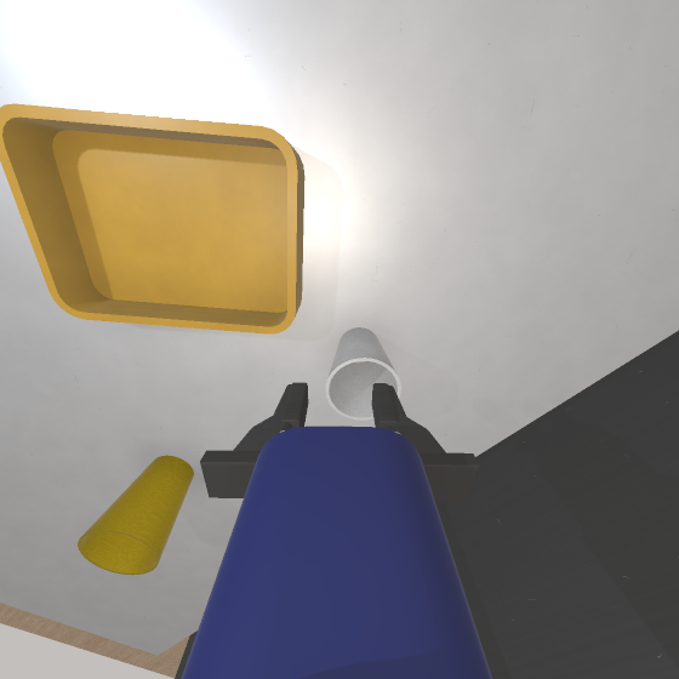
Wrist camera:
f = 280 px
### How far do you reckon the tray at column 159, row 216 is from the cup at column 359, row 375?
about 247 mm

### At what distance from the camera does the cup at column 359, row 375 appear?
about 308 mm

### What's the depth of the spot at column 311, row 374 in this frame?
about 339 mm

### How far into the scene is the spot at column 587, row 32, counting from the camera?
about 207 mm

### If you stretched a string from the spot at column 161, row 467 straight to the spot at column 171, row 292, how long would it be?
about 245 mm

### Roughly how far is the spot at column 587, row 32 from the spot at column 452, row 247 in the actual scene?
about 168 mm

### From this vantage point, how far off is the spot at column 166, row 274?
about 287 mm

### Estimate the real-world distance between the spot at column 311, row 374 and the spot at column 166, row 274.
about 184 mm

